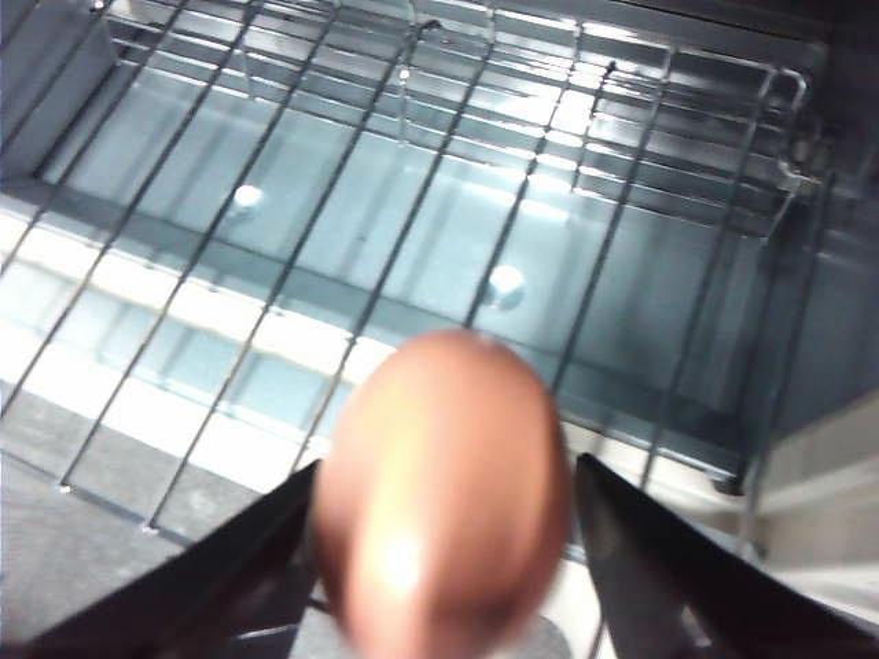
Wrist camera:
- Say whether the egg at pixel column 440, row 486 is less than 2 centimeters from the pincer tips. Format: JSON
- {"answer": false}
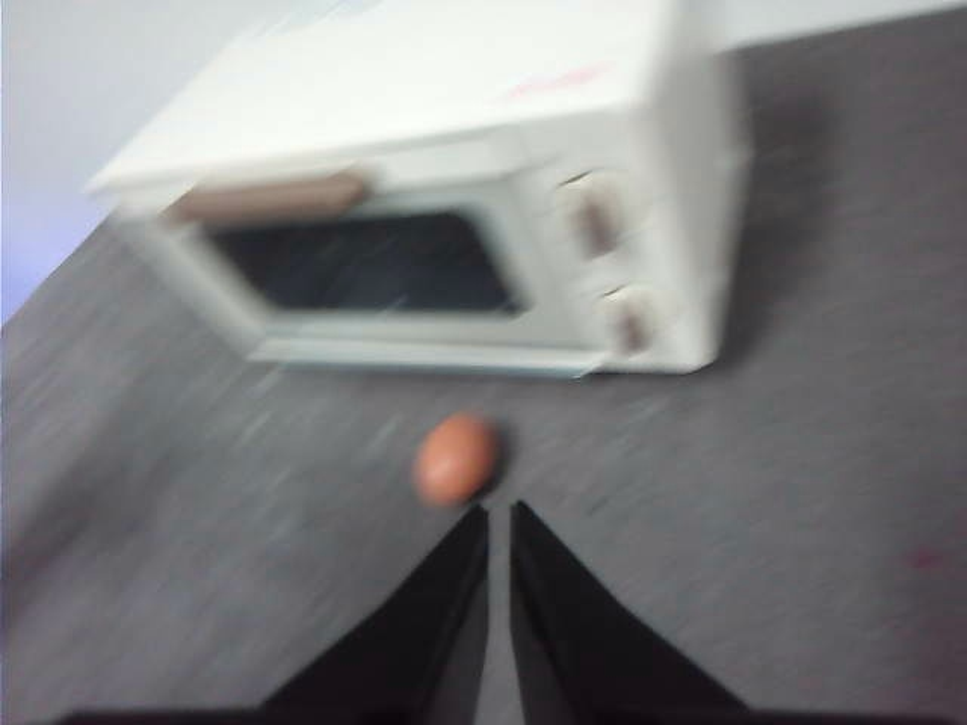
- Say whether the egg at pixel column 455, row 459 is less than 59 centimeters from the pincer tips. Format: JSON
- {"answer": true}
